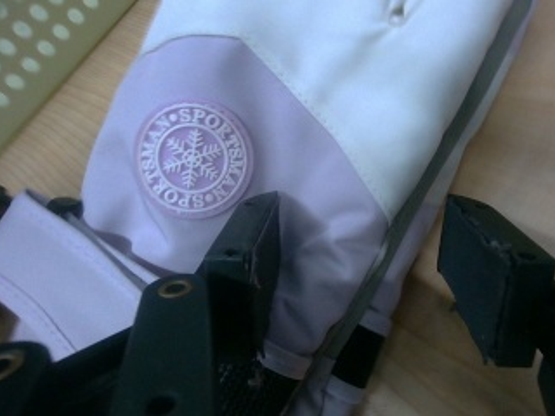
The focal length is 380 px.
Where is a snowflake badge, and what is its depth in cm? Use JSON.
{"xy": [193, 158], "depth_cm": 9.5}
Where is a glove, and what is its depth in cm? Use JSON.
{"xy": [304, 104], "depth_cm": 9.6}
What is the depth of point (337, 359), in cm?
10.0
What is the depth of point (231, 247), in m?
0.075
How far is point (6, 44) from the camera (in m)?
0.233
